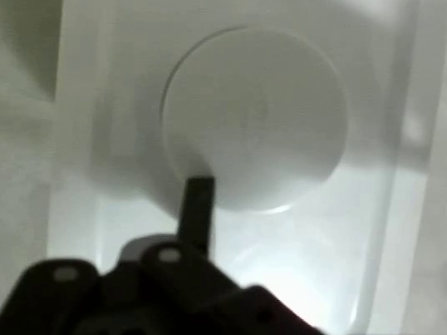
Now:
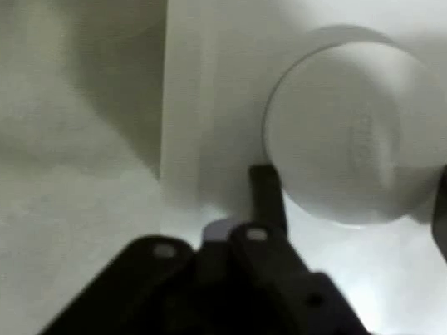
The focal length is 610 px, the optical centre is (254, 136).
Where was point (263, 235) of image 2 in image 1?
on the gripper
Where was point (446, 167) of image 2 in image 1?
moved
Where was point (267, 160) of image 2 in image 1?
moved
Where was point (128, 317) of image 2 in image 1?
on the gripper
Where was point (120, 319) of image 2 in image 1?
on the gripper
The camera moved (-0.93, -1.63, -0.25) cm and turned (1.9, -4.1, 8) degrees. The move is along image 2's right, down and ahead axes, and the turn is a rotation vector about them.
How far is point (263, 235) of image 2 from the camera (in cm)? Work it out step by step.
In image 1: it moves with the camera, so can't triangulate
Estimated depth ≈ 12.6 cm
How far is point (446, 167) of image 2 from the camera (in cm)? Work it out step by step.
In image 1: it moved, so can't triangulate
Estimated depth ≈ 16.6 cm
